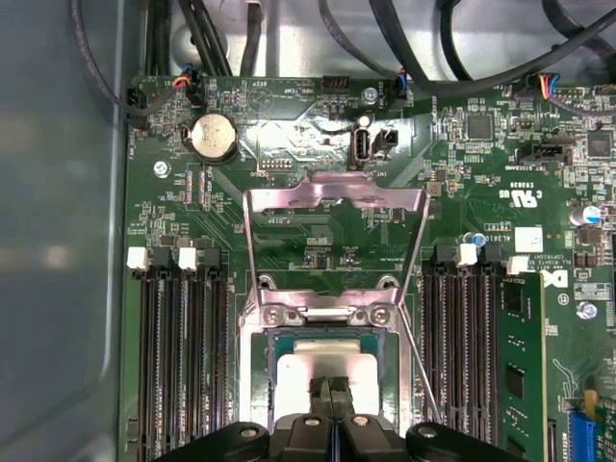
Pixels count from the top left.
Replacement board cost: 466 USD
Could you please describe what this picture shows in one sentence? A black gripper reaches over a green circuit board with a processor in an open metal socket frame, long black memory slots on both sides and dark cables along the top.
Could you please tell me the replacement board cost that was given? The replacement board cost is 466 USD.
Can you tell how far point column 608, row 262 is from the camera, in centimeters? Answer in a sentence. Looking through the camera, point column 608, row 262 is about 17.7 centimetres away.
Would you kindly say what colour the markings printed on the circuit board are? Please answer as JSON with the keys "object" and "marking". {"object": "circuit board", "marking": "white printed letters and symbols"}
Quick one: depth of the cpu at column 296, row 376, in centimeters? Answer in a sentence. In this image, the depth of the cpu at column 296, row 376 is roughly 16.0 centimetres.
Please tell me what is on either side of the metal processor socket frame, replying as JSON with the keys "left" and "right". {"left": "black memory slots", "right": "black memory slots and a green memory module"}
